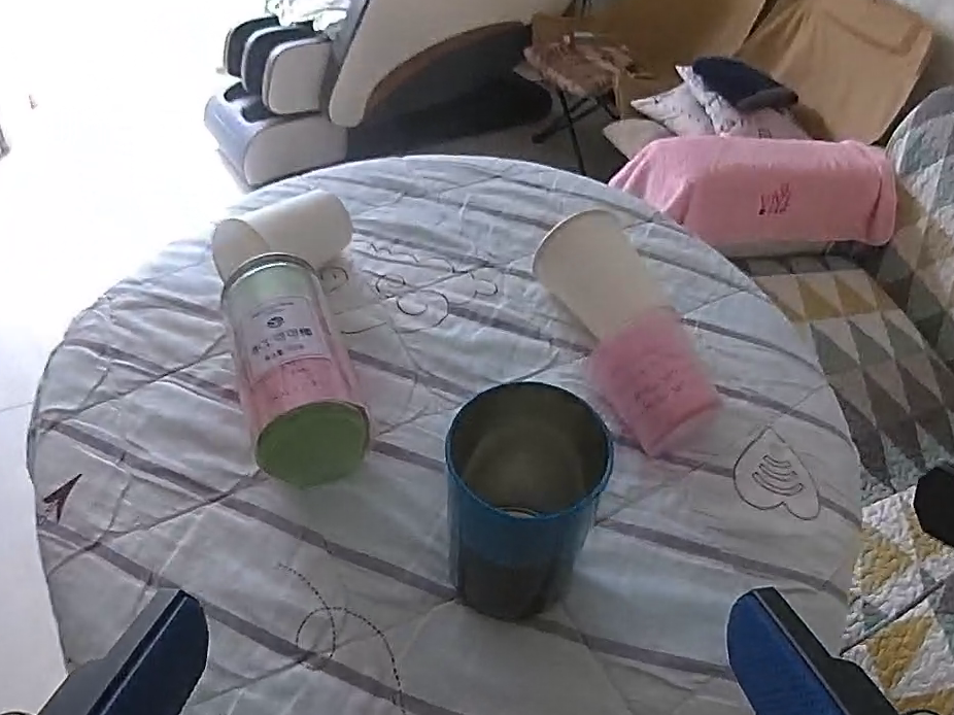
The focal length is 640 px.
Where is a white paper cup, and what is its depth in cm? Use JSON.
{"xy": [588, 265], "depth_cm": 41.1}
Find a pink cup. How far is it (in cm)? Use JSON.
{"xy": [651, 377], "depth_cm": 35.1}
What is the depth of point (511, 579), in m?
0.269
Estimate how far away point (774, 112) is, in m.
1.257
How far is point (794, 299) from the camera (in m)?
1.015
